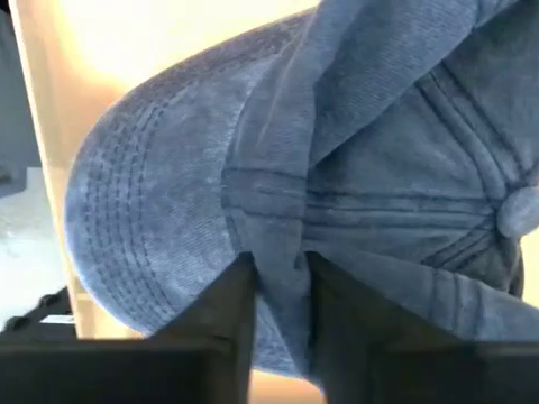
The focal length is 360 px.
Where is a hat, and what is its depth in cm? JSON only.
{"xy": [343, 139], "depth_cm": 9.2}
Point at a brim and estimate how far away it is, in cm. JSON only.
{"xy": [145, 225], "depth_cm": 11.7}
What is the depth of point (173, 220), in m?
0.113
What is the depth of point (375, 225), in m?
0.101
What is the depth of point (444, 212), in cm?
10.2
